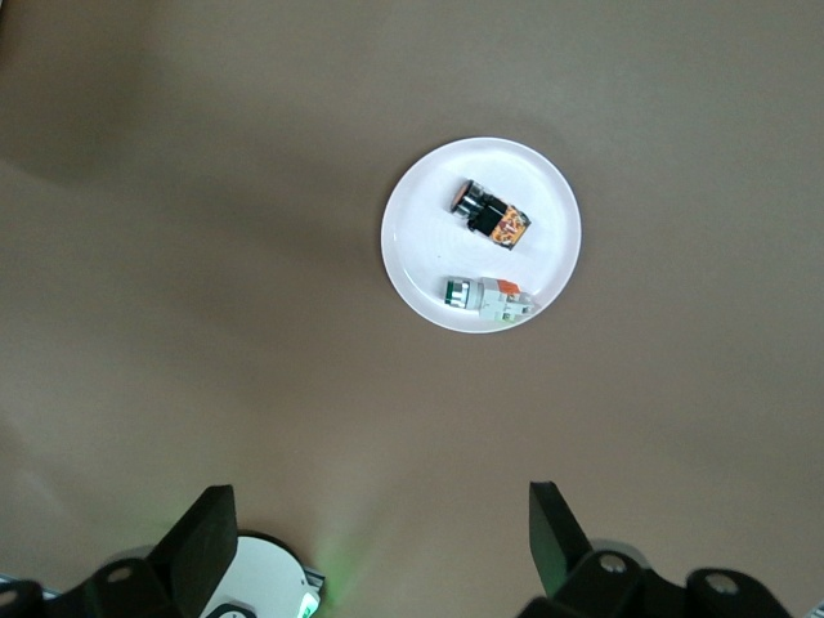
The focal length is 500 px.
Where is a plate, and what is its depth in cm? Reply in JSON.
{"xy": [430, 247], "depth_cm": 48.4}
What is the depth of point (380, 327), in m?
0.519
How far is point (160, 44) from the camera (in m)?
0.432
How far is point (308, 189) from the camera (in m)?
0.472
